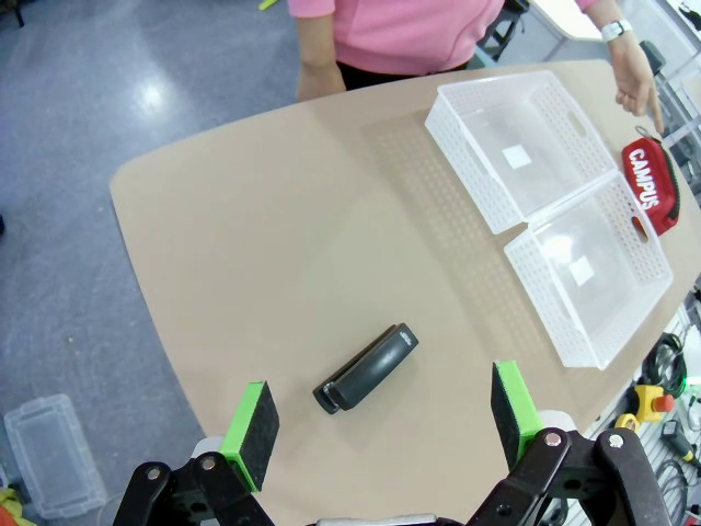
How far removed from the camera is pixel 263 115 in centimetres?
48.9

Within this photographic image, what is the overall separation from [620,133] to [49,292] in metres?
1.761

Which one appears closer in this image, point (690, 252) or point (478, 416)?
point (478, 416)

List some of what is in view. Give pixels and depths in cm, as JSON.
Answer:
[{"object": "stapler", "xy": [367, 369], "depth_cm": 37.8}]

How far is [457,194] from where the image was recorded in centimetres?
53.1

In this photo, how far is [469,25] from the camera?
0.596m

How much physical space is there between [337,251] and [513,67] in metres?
0.554

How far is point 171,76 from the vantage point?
1.509 meters

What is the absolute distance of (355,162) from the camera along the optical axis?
50.3 centimetres

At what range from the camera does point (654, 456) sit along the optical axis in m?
0.659

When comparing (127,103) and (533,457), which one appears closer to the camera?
(533,457)

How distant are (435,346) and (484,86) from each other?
38.8cm

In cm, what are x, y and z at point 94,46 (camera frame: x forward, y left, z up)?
(146.2, 128.0, 111.1)

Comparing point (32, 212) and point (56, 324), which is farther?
point (32, 212)

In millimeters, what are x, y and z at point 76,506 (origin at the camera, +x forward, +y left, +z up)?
(914, 912, -788)

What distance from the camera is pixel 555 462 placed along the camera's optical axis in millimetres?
78

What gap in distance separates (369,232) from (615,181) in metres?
0.456

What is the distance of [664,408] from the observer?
1.940 ft
